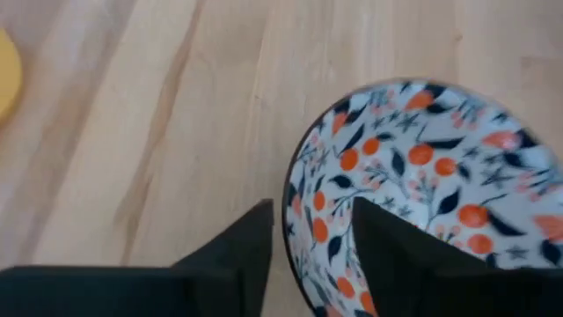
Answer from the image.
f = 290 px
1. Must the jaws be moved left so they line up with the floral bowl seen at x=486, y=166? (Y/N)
N
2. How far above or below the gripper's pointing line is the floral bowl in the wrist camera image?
0.004 m up
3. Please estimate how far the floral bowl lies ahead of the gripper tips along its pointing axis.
About 0.033 m
